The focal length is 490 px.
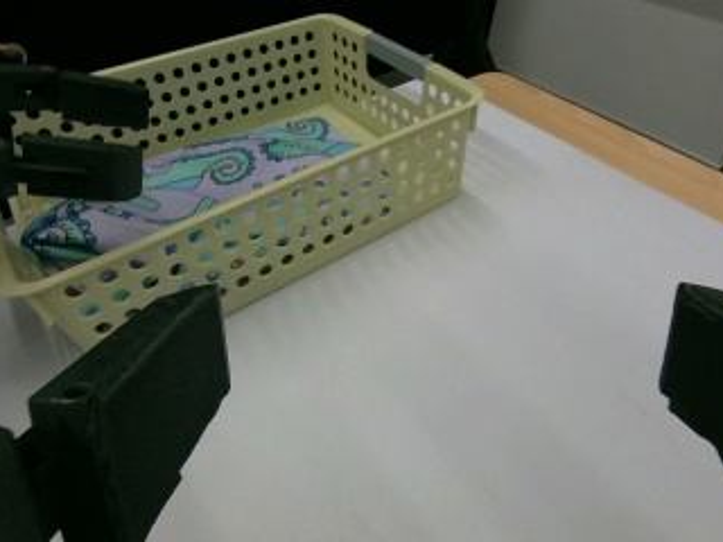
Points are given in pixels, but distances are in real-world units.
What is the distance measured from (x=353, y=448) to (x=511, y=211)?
21.1 cm

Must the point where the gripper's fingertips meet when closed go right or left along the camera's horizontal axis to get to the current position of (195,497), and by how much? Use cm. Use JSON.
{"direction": "left", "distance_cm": 9.4}

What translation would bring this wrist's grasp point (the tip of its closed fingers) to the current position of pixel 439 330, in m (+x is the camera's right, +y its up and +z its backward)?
(0.028, -0.029, -0.176)

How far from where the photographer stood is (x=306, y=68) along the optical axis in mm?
458

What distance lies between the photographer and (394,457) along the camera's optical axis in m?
0.24

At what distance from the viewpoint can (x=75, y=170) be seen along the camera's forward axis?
0.20m

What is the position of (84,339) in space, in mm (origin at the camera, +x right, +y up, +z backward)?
(-139, -35, -259)

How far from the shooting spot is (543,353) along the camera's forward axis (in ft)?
0.89

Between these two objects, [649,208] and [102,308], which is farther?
[649,208]

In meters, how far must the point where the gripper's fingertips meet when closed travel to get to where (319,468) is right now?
0.16

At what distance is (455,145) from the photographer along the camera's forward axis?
1.105 feet

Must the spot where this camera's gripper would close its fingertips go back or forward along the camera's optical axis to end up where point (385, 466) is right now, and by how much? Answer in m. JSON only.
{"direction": "forward", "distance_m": 0.123}

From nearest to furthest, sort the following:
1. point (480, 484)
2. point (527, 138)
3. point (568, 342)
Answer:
1. point (480, 484)
2. point (568, 342)
3. point (527, 138)

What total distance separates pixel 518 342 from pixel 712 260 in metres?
0.15

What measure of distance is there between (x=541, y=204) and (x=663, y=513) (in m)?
0.22

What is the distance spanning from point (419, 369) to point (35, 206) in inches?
12.13

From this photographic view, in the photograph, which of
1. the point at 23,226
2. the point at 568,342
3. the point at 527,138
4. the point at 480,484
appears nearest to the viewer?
the point at 480,484

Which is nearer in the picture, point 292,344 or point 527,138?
point 292,344

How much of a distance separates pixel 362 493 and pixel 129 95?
0.23 metres

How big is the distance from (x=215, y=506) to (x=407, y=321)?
0.14 metres

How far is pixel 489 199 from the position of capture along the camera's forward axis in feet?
1.22

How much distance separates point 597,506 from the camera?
0.692 ft

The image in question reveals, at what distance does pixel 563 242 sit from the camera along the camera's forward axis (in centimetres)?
33.1

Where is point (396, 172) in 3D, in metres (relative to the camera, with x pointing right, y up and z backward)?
(0.023, 0.063, -0.314)

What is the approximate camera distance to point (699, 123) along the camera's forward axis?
4.033ft

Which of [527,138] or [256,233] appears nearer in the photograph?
[256,233]

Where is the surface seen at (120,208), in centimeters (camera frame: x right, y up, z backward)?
(-14.3, 3.7, -30.6)
